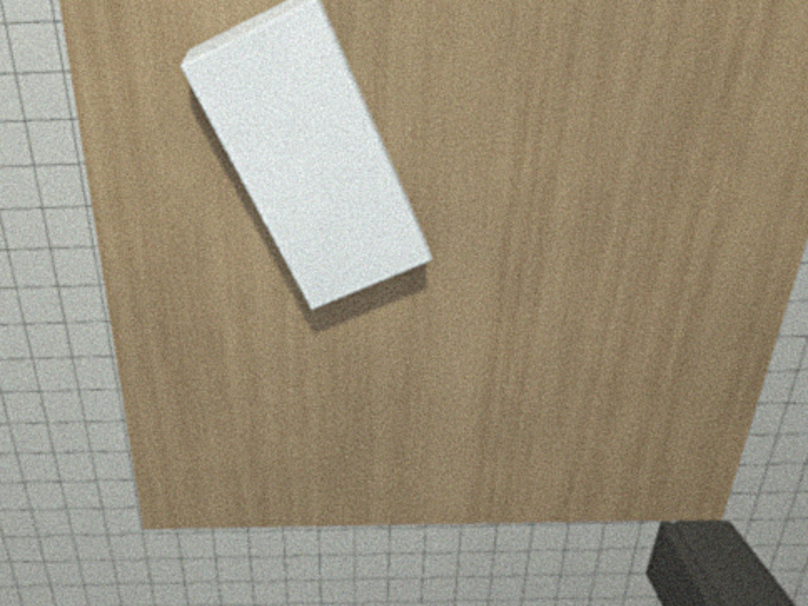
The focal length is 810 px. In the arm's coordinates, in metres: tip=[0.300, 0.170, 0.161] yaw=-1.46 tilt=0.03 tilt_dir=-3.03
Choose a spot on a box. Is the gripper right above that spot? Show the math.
Box: at (308, 149)
Spot straight below the gripper: (289, 161)
Offset right in the image ≈ 0.007 m
Offset up in the image ≈ 0.004 m
Image right, in the arm's axes = (cos(yaw), sin(yaw)) = (cos(-1.46), sin(-1.46)) = (0.111, -0.994)
Image up, in the arm's axes = (-sin(yaw), cos(yaw)) = (0.994, 0.111)
Move = offset right × image right + offset up × image up = 0.007 × (0.111, -0.994) + 0.004 × (0.994, 0.111) = (0.005, -0.007) m
Target = tip + move = (0.300, 0.170) + (0.005, -0.007) = (0.305, 0.163) m
Distance to move = √(0.005² + (-0.007)²) = 0.009 m
Lined up (within 0.02 m)? 0.009 < 0.02, so yes
